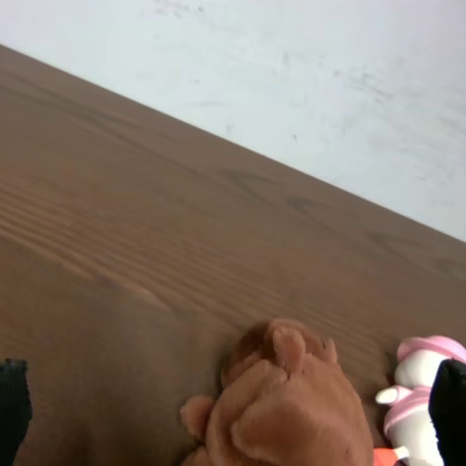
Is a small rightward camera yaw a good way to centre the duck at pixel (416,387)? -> yes
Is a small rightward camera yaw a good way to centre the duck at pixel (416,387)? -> yes
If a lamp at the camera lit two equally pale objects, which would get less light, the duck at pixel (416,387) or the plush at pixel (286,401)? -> the duck
